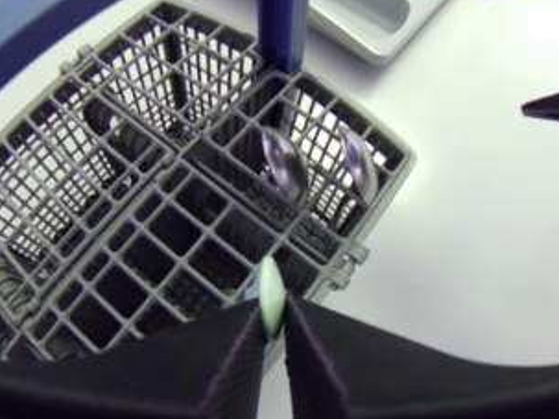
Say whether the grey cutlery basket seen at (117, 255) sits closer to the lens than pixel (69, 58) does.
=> Yes.
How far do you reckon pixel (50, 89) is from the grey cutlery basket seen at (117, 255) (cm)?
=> About 8.9 cm.
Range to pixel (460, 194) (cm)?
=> About 29.8 cm.
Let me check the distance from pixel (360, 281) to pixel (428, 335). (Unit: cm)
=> About 6.0 cm.
